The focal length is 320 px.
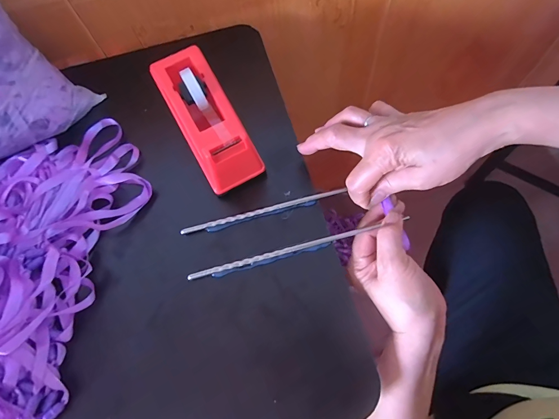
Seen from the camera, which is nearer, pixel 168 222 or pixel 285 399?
pixel 285 399

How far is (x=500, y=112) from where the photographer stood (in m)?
0.24

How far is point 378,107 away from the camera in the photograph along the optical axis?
1.047ft

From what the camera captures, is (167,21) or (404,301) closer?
(404,301)

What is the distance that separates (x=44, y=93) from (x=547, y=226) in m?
1.48

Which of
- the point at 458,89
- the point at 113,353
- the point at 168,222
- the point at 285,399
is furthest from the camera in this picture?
the point at 458,89

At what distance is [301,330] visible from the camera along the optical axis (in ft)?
0.95

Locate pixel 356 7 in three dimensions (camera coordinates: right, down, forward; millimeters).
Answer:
(130, -342, 541)

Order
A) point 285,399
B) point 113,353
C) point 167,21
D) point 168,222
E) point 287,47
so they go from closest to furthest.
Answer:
point 285,399, point 113,353, point 168,222, point 167,21, point 287,47

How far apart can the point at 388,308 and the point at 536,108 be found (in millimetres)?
191

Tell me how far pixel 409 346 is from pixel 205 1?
1.634 ft

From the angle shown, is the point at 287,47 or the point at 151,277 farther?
the point at 287,47

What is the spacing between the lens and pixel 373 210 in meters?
0.34

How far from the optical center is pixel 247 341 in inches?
11.13

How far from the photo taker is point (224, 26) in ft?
1.61

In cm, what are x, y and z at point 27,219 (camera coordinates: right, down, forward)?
(-25.9, 1.1, 32.9)

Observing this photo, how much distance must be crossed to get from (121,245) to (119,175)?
76mm

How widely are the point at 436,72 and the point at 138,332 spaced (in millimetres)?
753

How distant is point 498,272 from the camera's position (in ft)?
1.78

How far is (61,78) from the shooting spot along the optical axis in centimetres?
40.4

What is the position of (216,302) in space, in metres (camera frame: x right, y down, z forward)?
(-0.059, 0.086, 0.296)

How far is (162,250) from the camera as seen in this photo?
32.8 centimetres

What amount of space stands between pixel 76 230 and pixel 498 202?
2.103 ft
